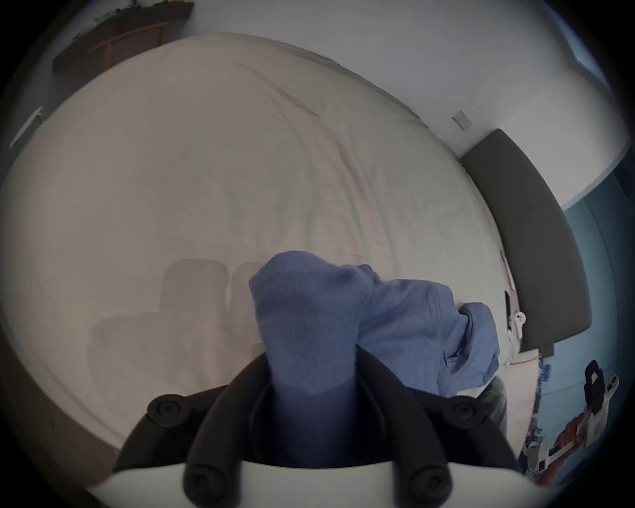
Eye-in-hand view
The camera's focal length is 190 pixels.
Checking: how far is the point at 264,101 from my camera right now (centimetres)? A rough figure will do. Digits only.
23
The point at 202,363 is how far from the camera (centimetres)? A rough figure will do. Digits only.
10
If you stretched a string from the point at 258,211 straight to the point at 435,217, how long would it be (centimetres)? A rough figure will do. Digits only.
33
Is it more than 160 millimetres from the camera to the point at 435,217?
Yes.
